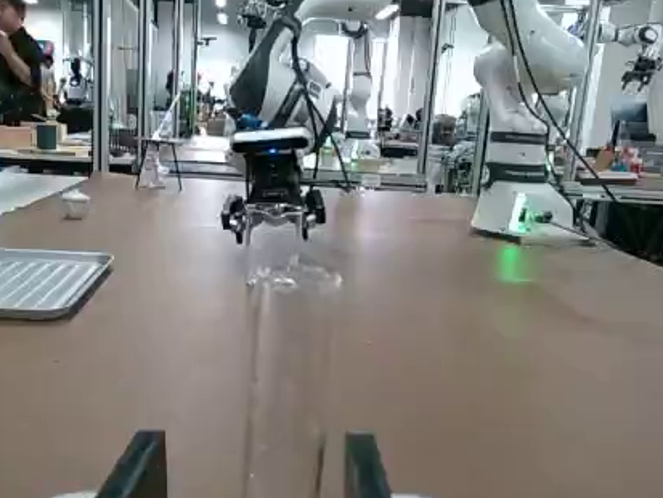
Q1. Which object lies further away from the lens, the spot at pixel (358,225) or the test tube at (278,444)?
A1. the spot at pixel (358,225)

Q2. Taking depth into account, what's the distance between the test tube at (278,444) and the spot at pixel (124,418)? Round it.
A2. roughly 32 cm

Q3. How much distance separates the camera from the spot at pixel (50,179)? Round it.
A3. roughly 174 cm

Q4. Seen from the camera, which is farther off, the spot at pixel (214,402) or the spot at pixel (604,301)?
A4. the spot at pixel (604,301)

